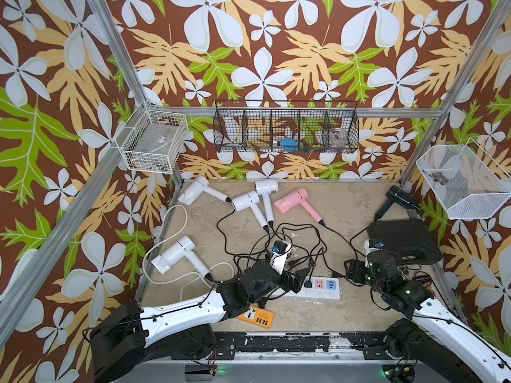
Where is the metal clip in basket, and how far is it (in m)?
(438, 176), 0.874 m
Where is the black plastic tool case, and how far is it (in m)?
(406, 242), 0.942 m
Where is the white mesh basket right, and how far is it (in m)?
(467, 183), 0.832 m
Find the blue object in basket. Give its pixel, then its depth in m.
(290, 145), 0.957 m
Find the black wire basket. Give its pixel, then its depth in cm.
(293, 127), 98.8 cm
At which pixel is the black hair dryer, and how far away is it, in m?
(395, 193), 1.110 m
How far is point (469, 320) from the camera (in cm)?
84.5
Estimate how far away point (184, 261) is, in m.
0.94
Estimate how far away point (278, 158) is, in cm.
116.3
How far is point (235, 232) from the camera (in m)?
1.04
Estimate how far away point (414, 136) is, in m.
1.06
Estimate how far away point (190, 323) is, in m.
0.51
